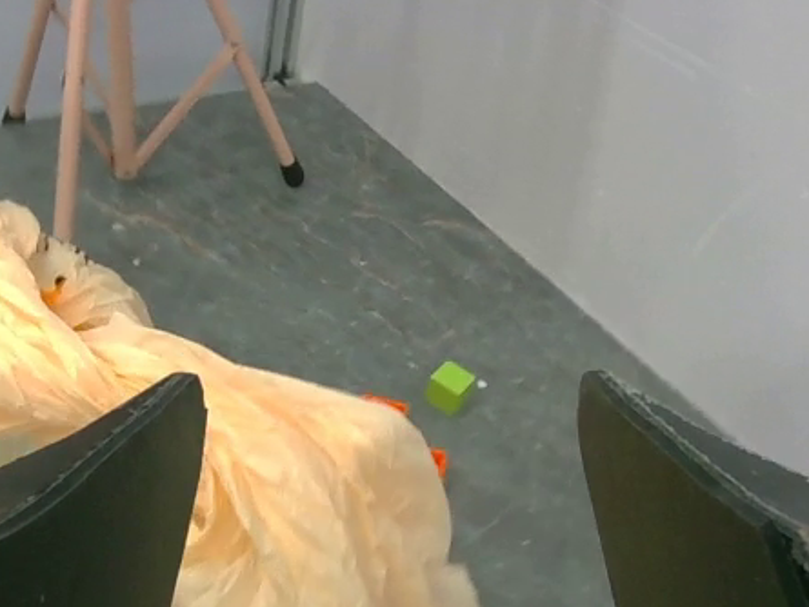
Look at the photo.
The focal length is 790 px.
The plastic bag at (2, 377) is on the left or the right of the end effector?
It's left for the plastic bag at (2, 377).
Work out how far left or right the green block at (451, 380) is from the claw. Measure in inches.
1.5 in to the right.
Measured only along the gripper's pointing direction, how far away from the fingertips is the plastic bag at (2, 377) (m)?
That'd be 0.033 m.
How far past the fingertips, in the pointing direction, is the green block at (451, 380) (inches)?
9.0 in or so.
